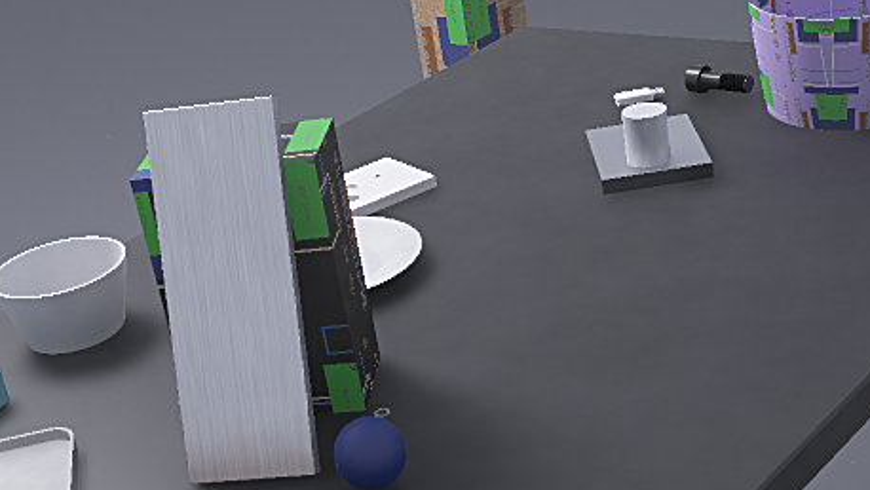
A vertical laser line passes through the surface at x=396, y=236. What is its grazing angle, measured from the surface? 75 deg
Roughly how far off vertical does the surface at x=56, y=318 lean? 15 deg
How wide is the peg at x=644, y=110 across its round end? 4 cm
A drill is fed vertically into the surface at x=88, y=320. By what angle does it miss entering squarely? 75 deg
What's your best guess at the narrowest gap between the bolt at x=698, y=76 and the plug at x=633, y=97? 2 cm
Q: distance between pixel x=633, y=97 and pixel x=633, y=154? 18 cm
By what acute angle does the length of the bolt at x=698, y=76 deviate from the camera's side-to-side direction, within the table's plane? 42 deg
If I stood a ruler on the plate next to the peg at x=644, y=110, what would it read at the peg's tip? 4 cm
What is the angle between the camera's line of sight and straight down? 66 deg
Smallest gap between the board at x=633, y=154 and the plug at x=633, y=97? 8 cm
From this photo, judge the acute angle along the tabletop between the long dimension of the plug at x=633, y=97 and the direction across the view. 5 deg
